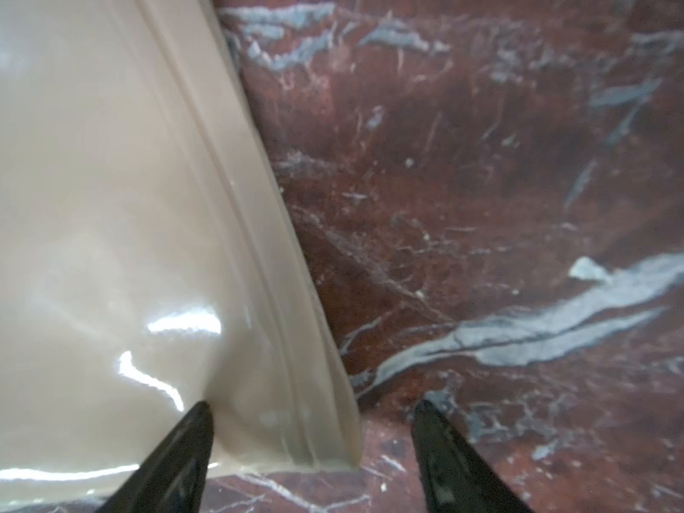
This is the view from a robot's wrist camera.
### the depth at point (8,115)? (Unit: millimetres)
72 mm

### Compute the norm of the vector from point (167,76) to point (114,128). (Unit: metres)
0.020 m

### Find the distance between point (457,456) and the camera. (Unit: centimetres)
7.3 cm

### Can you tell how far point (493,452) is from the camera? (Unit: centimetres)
10.4 cm

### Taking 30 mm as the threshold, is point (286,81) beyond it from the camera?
Yep

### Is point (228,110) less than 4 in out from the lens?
Yep

